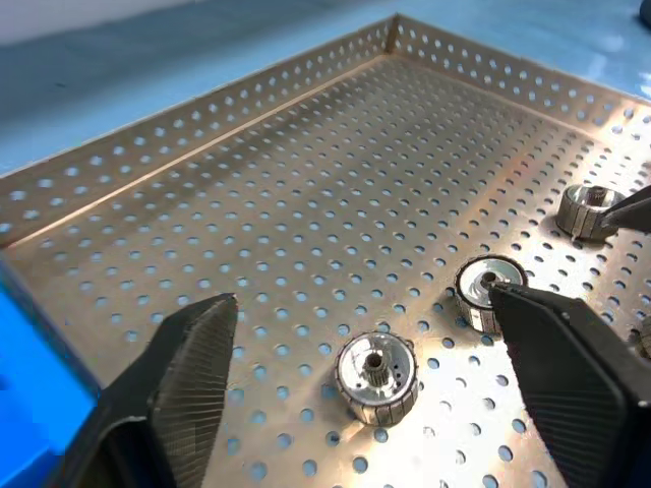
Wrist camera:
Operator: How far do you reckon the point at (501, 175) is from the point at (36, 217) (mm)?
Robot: 319
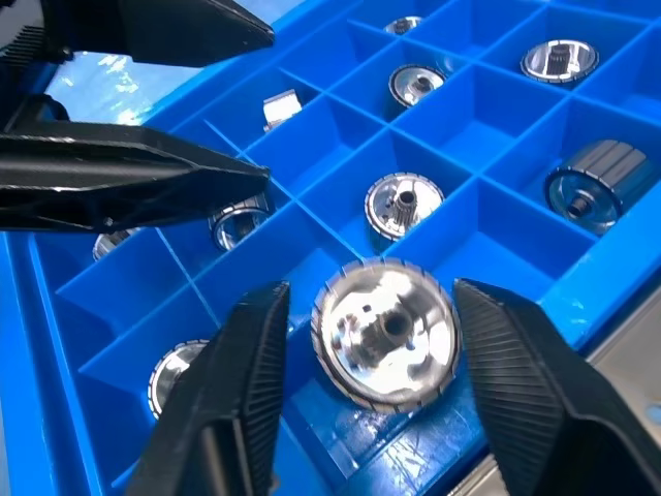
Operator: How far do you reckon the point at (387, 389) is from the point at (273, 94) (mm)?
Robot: 204
